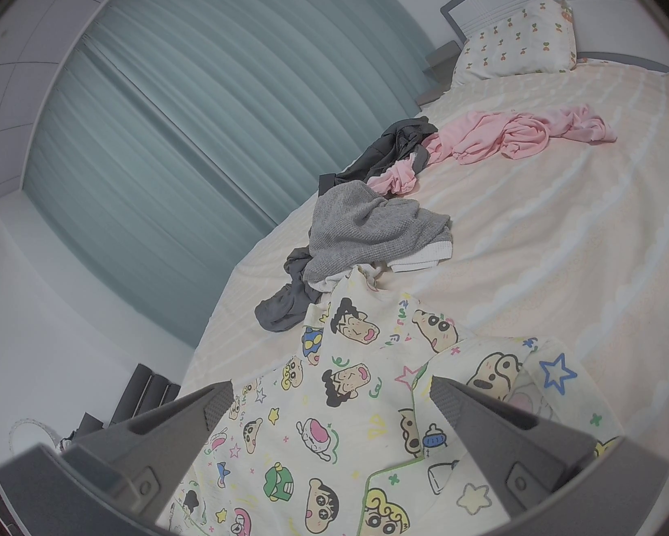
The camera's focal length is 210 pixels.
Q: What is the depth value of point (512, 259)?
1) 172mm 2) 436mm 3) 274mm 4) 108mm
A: 1) 172mm
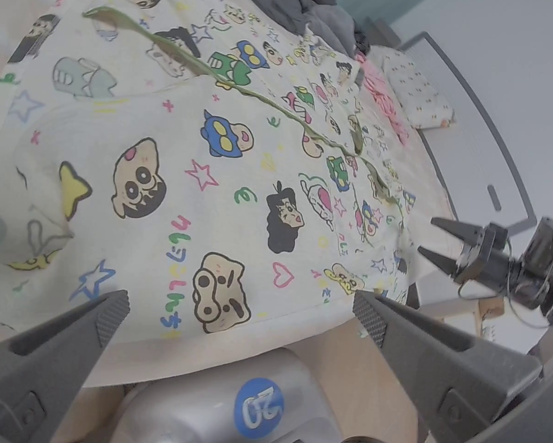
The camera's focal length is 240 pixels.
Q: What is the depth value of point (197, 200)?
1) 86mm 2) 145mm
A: 2) 145mm
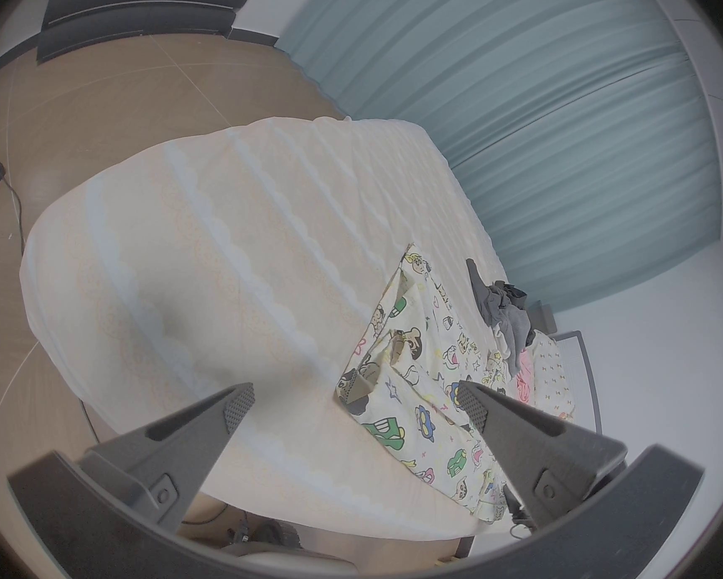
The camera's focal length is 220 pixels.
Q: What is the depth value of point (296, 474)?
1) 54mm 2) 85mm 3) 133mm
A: 3) 133mm
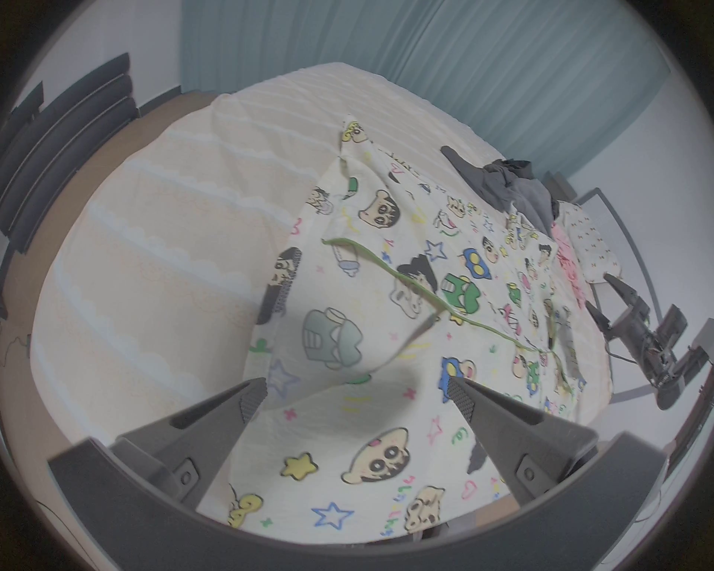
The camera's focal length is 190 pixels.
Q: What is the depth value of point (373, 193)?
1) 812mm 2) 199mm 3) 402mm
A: 2) 199mm
